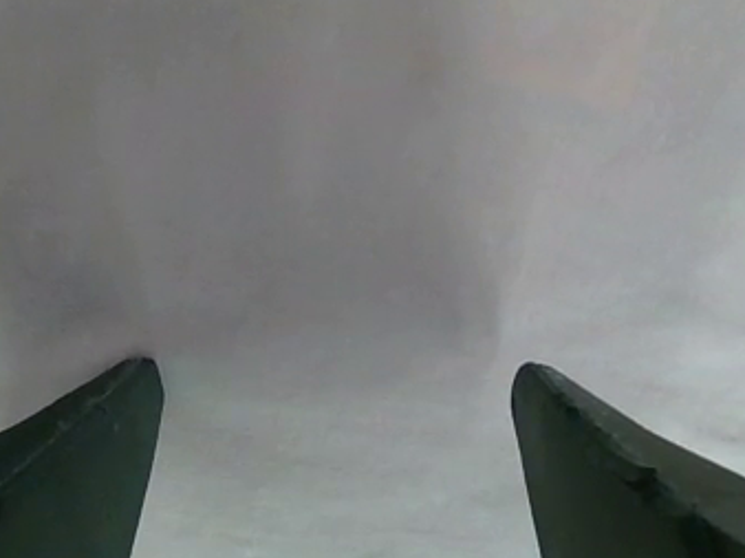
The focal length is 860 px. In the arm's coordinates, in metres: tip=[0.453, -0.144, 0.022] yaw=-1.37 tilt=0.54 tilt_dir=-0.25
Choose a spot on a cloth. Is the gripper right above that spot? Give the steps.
Cloth: at (353, 76)
Going straight down, the gripper lands at: (316, 358)
Error right in the image: about 0.006 m
Error up in the image: about 0.051 m
Image right, in the arm's axes = (cos(yaw), sin(yaw)) = (cos(-1.37), sin(-1.37)) = (0.199, -0.980)
Image up, in the arm's axes = (-sin(yaw), cos(yaw)) = (0.980, 0.199)
Move = error right * image right + error up * image up = 0.006 * (0.199, -0.980) + 0.051 * (0.980, 0.199) = (0.051, 0.004) m
Target = tip + move = (0.453, -0.144) + (0.051, 0.004) = (0.504, -0.140) m
Distance to move = sqrt(0.051^2 + 0.004^2) = 0.051 m
Lined up (within 0.02 m)? 0.051 >= 0.02, so no
